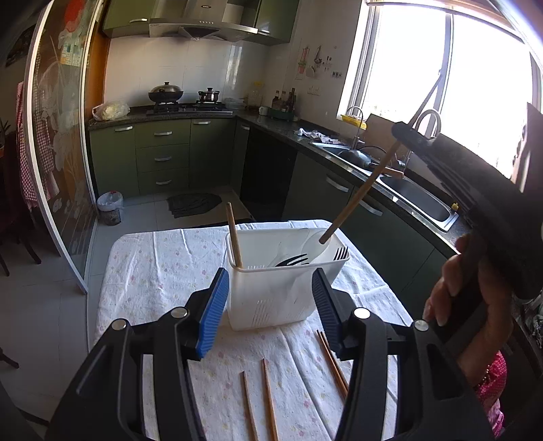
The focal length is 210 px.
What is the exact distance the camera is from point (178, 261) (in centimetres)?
38.3

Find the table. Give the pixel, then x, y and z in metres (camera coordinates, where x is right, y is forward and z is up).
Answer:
(163, 271), at (-0.203, 0.354, -0.095)

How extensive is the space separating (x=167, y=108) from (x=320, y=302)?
1.948 metres

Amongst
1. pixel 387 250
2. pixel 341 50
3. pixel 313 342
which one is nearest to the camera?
pixel 313 342

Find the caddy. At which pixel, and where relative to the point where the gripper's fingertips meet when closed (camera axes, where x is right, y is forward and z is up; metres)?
(271, 299), offset (0.002, 0.116, -0.060)

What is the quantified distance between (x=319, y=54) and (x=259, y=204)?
4.732 feet

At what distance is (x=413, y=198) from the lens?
3.002 feet

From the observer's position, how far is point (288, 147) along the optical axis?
1.124 metres

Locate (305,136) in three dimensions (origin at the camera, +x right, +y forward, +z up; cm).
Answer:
(22.0, 121.2, 53.1)

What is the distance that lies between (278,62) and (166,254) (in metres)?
2.235

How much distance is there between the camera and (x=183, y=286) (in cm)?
33.9

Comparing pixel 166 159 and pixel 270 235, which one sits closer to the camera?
pixel 270 235

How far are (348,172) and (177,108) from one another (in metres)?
1.548

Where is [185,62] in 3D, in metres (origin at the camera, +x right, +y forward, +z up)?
(-0.835, 1.494, 1.578)

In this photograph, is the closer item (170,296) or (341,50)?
(170,296)

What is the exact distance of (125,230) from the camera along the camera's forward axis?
1.354m

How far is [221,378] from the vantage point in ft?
0.733

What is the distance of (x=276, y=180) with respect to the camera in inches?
50.79

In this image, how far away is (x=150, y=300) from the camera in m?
0.297
